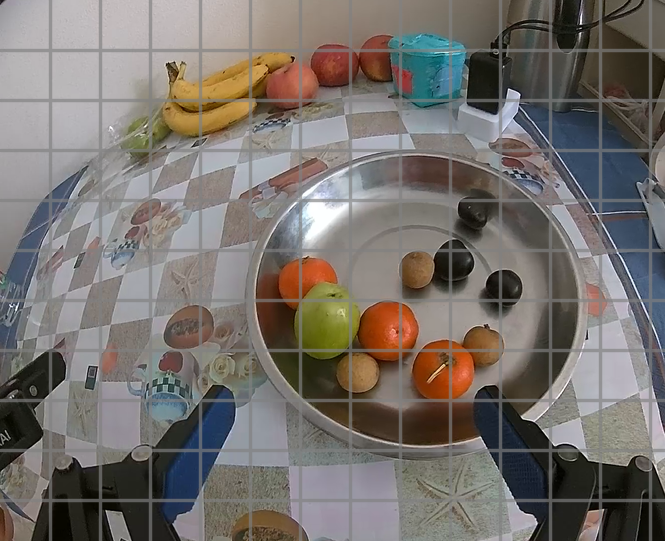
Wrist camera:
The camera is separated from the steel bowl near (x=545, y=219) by 0.19 m.
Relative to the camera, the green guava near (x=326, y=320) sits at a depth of 0.17 m.
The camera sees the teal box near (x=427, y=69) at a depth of 0.30 m.
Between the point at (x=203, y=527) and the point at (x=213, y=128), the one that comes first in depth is the point at (x=203, y=527).
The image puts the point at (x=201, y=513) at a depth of 0.15 m.
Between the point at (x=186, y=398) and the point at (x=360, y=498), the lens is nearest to the point at (x=360, y=498).
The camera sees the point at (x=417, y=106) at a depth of 0.35 m.
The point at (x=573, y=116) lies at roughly 0.32 m from the camera.
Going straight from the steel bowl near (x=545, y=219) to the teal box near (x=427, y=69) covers 0.23 m.
